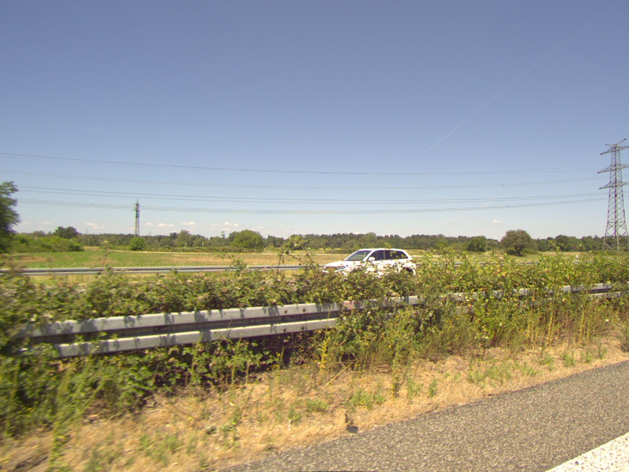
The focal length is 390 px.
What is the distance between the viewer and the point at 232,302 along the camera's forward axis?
13.7 ft

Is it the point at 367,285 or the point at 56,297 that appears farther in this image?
the point at 367,285

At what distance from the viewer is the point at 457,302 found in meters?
5.16

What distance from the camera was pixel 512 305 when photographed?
565 cm

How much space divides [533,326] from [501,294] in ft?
1.99

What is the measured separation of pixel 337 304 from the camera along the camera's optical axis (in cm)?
453

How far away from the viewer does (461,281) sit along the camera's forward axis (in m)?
5.48

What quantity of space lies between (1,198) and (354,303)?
69965 mm

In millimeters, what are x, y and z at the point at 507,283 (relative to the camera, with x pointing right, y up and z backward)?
(3067, -726, -5977)

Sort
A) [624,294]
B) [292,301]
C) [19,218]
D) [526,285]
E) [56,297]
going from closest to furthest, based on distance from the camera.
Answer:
[56,297]
[292,301]
[526,285]
[624,294]
[19,218]

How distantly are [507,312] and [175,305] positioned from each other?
4615 millimetres

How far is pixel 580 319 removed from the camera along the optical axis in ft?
19.7

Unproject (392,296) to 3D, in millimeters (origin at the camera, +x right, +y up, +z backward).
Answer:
(983, -731, -4841)

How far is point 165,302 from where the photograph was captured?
157 inches

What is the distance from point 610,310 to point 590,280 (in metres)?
0.65

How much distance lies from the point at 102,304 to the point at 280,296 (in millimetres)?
1725

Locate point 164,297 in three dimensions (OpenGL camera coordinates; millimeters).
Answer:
(-1426, -562, -3777)

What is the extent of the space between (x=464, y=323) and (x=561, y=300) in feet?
7.47

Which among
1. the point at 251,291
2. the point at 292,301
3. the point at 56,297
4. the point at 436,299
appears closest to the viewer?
the point at 56,297

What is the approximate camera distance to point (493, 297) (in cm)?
563

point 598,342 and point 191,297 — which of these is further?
point 598,342

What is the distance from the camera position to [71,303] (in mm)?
3433
